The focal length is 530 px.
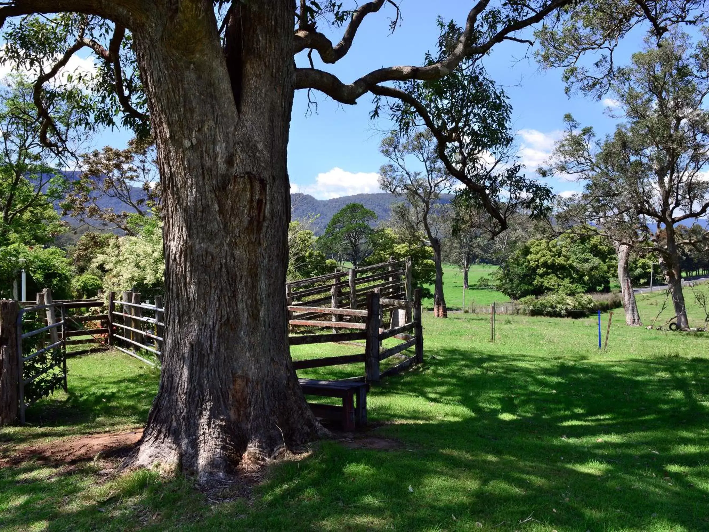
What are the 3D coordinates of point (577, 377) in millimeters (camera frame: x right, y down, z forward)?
(4051, 2033, 9670)

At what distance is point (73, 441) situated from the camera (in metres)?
6.00

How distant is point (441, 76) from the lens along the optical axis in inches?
283

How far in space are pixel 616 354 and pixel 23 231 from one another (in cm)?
2227

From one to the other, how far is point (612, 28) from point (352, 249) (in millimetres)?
42893

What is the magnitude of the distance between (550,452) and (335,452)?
8.09 ft

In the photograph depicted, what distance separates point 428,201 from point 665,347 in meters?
18.2

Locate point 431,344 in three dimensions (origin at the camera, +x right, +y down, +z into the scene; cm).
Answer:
(203, 206, 1401)

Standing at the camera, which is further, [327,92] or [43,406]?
[43,406]

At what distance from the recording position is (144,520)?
3.85 meters

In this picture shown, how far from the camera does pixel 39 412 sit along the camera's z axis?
7.59 metres

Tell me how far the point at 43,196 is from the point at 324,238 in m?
30.5

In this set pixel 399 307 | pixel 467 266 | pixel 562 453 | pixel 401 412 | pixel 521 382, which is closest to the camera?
pixel 562 453

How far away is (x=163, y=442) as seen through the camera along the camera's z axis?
4733 millimetres

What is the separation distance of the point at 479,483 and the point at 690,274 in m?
88.1

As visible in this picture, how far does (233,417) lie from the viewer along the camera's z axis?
4.75 m

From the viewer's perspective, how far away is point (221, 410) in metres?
4.71

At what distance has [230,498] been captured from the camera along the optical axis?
13.6 feet

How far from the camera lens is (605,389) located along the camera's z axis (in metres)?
8.82

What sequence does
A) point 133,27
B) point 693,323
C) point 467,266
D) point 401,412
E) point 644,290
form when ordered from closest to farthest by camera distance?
point 133,27 < point 401,412 < point 693,323 < point 644,290 < point 467,266

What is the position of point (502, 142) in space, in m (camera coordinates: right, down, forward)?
(2.41, -2.00, 8.65)

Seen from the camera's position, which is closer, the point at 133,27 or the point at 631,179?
the point at 133,27

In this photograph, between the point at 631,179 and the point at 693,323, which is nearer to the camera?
the point at 631,179
